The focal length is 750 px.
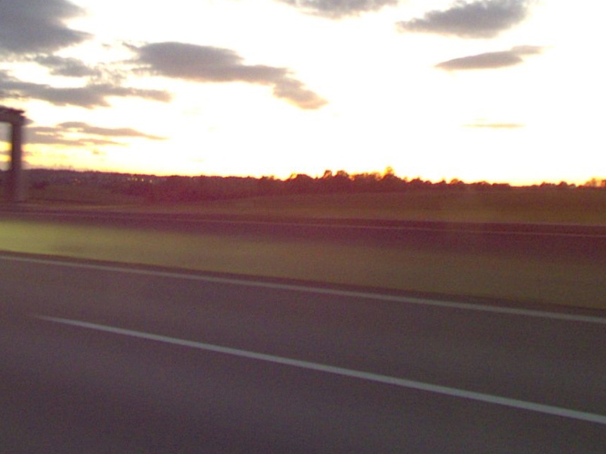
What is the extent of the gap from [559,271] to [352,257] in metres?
2.74

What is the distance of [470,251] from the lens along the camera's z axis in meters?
10.1

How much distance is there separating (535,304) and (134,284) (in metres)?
5.32

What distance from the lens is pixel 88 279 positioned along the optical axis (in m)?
11.3

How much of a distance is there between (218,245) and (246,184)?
166 cm

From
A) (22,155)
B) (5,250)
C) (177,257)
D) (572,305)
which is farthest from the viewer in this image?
(22,155)

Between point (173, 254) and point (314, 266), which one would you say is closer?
point (314, 266)

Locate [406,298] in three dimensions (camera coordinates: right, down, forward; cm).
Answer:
(124, 85, 966)

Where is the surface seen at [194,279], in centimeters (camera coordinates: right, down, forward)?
(-166, 78, 1129)

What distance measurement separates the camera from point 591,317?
8.51 m

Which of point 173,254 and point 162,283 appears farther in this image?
point 173,254

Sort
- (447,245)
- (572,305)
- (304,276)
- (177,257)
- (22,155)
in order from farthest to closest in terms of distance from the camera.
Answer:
1. (22,155)
2. (177,257)
3. (304,276)
4. (447,245)
5. (572,305)

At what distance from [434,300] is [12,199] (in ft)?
148

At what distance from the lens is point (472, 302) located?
944cm

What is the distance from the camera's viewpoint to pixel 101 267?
42.1 ft

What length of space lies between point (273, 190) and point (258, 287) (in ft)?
9.91

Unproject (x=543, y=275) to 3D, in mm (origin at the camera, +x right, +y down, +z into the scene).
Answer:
(2823, 544, 9600)

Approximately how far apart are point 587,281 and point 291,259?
13.3 feet

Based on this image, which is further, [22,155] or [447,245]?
[22,155]

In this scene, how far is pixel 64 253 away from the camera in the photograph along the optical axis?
14120 mm

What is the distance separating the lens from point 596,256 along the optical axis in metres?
9.28

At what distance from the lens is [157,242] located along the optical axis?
13017mm

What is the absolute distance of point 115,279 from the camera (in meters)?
11.2
